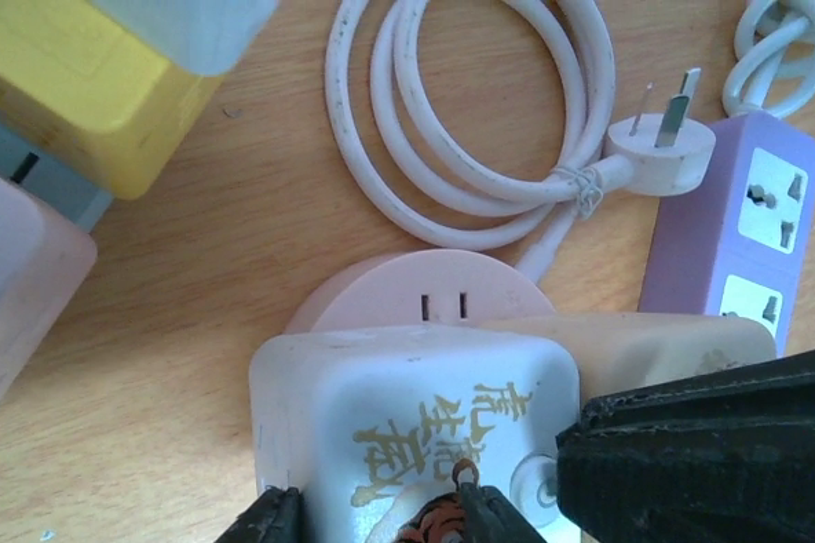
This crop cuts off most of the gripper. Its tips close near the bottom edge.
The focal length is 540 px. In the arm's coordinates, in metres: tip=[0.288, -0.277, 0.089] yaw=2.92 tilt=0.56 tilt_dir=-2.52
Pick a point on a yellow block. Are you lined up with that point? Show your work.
Yellow block: pixel (48, 68)
Going straight down, the gripper lands at: (380, 517)
Error right in the image ≈ -0.050 m
Error up in the image ≈ 0.068 m
Image right, in the arm's axes = (cos(yaw), sin(yaw)) = (cos(2.92), sin(2.92)) = (-0.976, 0.220)
Image up, in the arm's axes = (-sin(yaw), cos(yaw)) = (-0.220, -0.976)
Move = error right * image right + error up * image up = -0.050 * (-0.976, 0.220) + 0.068 * (-0.220, -0.976) = (0.034, -0.077) m
Target = tip + move = (0.288, -0.277) + (0.034, -0.077) = (0.322, -0.354) m
Distance to move = sqrt(0.034^2 + (-0.077)^2) = 0.084 m
Lined up (within 0.02 m)? 0.084 >= 0.02, so no
